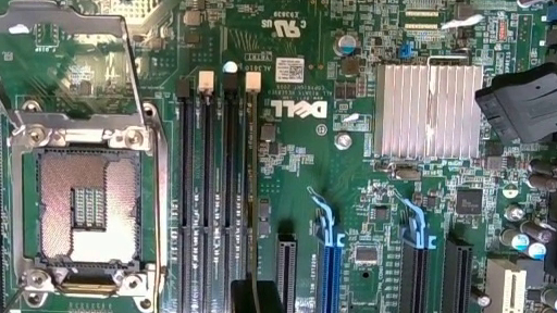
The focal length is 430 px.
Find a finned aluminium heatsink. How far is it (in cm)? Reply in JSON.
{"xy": [429, 112], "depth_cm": 19.2}
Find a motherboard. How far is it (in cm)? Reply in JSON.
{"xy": [172, 101], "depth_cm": 20.5}
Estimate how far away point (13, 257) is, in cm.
21.2
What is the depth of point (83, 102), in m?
0.206
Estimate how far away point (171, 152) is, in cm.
20.6
